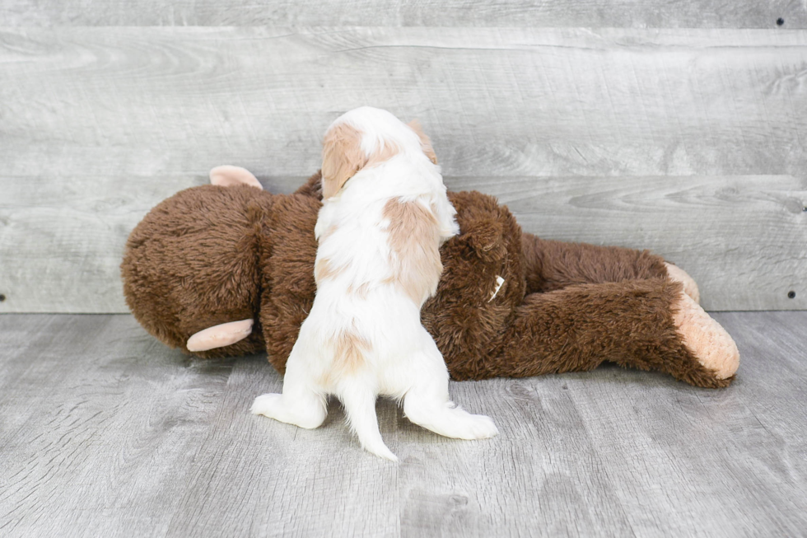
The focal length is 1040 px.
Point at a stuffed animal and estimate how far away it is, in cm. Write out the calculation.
Location: (472, 310)
Opposite edges: (126, 255), (724, 329)
Size in the image = √((724 − 126)² + (329 − 255)²) = 603 px
Real size ≈ 67.8 cm
Depth = focal length × real size ÷ size in the image = 1040 × 67.8 ÷ 603 = 116.9 cm
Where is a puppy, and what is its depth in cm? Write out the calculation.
Location: (375, 287)
Opposite edges: (368, 448), (380, 109)
Size in the image = √((380 − 368)² + (448 − 109)²) = 339 px
Real size ≈ 34.3 cm
Depth = focal length × real size ÷ size in the image = 1040 × 34.3 ÷ 339 = 105.2 cm
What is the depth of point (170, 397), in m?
1.144
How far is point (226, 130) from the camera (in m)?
1.303
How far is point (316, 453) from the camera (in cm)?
103.1
